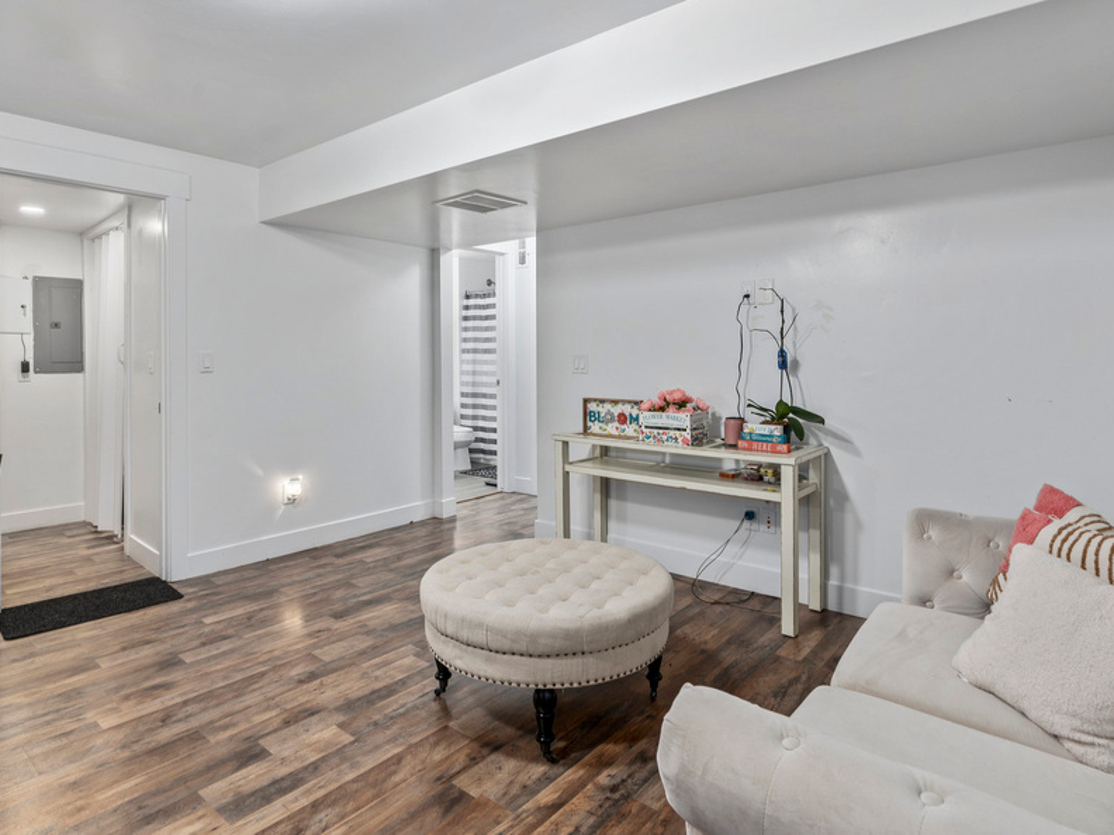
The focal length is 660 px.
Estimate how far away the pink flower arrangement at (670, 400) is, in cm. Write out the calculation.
Edge pixels: (640, 403), (709, 405)
True span ≈ 36.1 cm
Apparent span = sqrt((709 - 640)^2 + (405 - 403)^2) = 69 px
Distance = focal length * true span / apparent span = 660 * 36.1 / 69 = 345.3 cm
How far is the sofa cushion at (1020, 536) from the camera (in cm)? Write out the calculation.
Edge pixels: (1046, 514), (986, 597)
True span ≈ 28.6 cm
Apparent span = sqrt((1046 - 986)^2 + (597 - 514)^2) = 102 px
Distance = focal length * true span / apparent span = 660 * 28.6 / 102 = 185.1 cm
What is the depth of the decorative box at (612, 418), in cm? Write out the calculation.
Edge pixels: (583, 418), (639, 418)
True span ≈ 31.1 cm
Apparent span = 639 - 583 = 56 px
Distance = focal length * true span / apparent span = 660 * 31.1 / 56 = 366.5 cm
